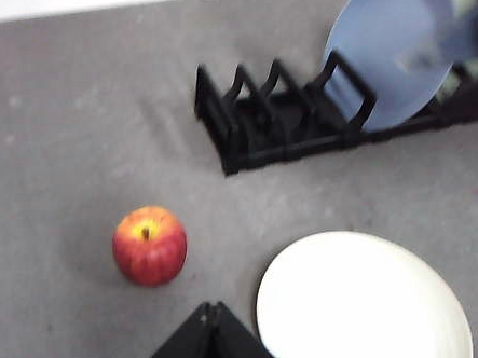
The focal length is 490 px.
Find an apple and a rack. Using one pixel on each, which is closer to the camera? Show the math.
Apple: at (148, 245), depth ≈ 45.0 cm
Rack: at (280, 134), depth ≈ 60.5 cm
Comparison: 45.0 < 60.5
Answer: apple
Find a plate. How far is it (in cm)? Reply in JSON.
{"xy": [365, 321], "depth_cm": 48.2}
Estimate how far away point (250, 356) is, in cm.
9.8
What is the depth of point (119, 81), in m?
0.688
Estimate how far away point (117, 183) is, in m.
0.574
